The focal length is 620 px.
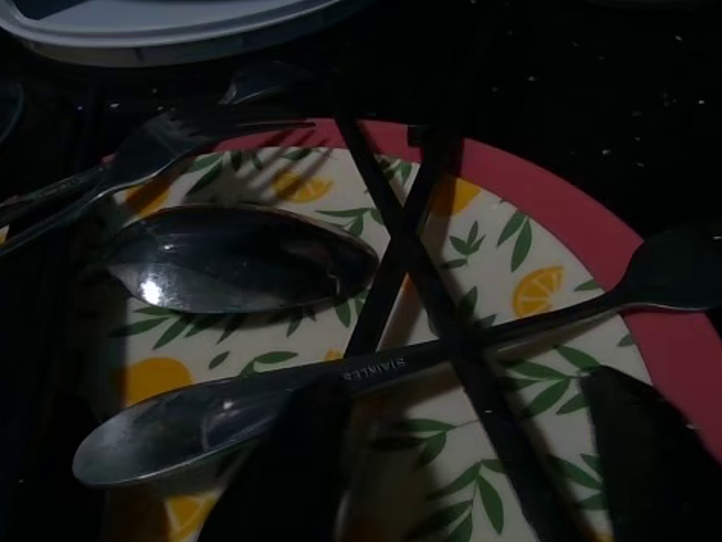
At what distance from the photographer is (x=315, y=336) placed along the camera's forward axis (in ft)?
0.438

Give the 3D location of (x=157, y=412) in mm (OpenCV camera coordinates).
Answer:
(-35, 25, 108)

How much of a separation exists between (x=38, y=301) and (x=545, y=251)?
11.7 cm

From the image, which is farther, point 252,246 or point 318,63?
point 318,63

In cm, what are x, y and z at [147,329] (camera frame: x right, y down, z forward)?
(-4.8, 1.3, 14.4)

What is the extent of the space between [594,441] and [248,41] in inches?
8.98

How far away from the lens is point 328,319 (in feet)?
0.446

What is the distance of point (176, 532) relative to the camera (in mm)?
106

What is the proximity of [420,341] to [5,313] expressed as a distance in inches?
3.64

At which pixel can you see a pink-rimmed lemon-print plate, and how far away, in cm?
(400, 507), 10.3 cm

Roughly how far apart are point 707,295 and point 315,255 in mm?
86

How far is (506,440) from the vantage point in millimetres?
101

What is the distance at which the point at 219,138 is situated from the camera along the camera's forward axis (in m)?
0.187

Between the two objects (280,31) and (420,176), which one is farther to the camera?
(280,31)

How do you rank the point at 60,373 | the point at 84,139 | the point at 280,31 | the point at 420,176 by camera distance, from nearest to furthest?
the point at 60,373 < the point at 420,176 < the point at 84,139 < the point at 280,31

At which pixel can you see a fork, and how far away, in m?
(705, 264), 0.134 m

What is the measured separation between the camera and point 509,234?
0.154 metres

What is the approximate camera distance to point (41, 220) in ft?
0.546

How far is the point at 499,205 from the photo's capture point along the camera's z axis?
0.160m
